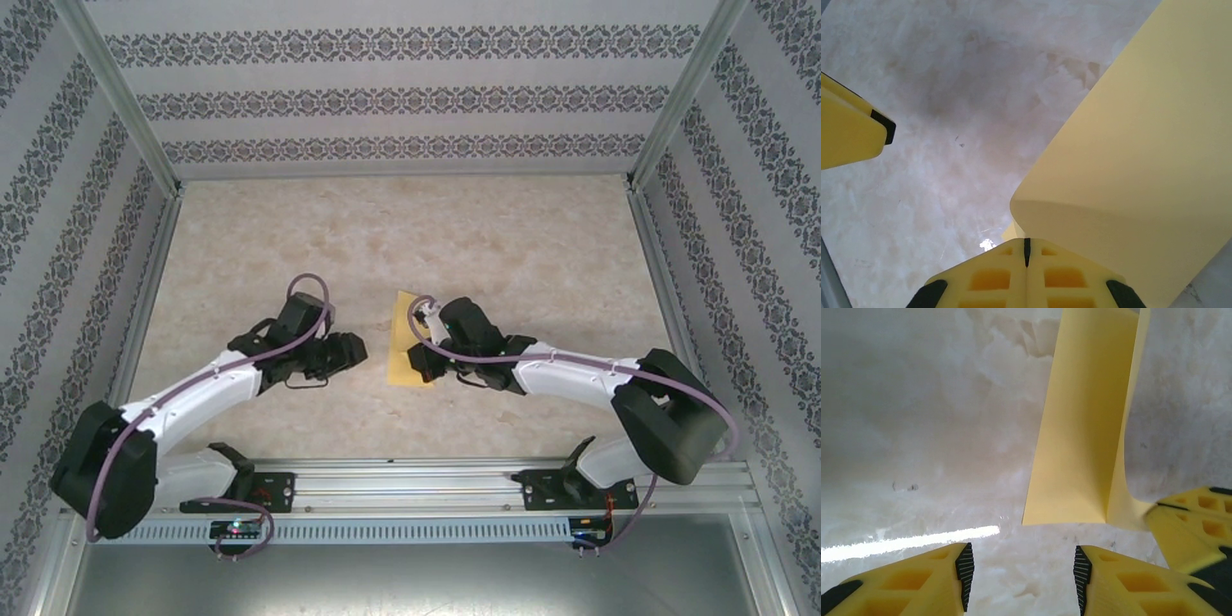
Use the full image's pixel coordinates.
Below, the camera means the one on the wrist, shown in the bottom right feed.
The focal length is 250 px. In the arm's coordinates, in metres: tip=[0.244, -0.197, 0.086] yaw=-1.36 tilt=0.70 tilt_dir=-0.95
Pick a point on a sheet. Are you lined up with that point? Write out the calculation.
Sheet: pixel (1081, 430)
Spot straight below the gripper: (949, 501)
Offset right in the picture: about 0.113 m
Offset up in the picture: about 0.039 m
Picture right, in the arm's axes = (cos(yaw), sin(yaw)) = (cos(-1.36), sin(-1.36)) = (0.209, -0.978)
Picture up, in the arm's axes = (-sin(yaw), cos(yaw)) = (0.978, 0.209)
Move = offset right * picture right + offset up * picture up = 0.113 * (0.209, -0.978) + 0.039 * (0.978, 0.209) = (0.062, -0.102) m
New position = tip + move = (0.244, -0.197) + (0.062, -0.102) = (0.306, -0.299) m
Length of the move = sqrt(0.062^2 + (-0.102)^2) = 0.119 m
Lined up (within 0.02 m)? 0.119 >= 0.02, so no
